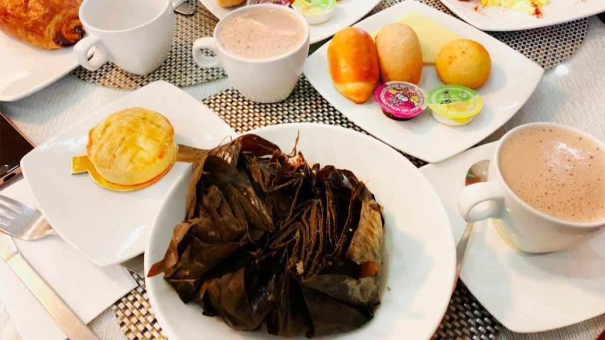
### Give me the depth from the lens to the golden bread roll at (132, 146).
Roughly 482 mm.

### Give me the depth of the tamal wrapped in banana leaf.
Roughly 392 mm.

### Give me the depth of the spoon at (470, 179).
Roughly 476 mm.

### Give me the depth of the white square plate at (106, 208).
Roughly 467 mm.

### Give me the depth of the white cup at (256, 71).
Roughly 524 mm.

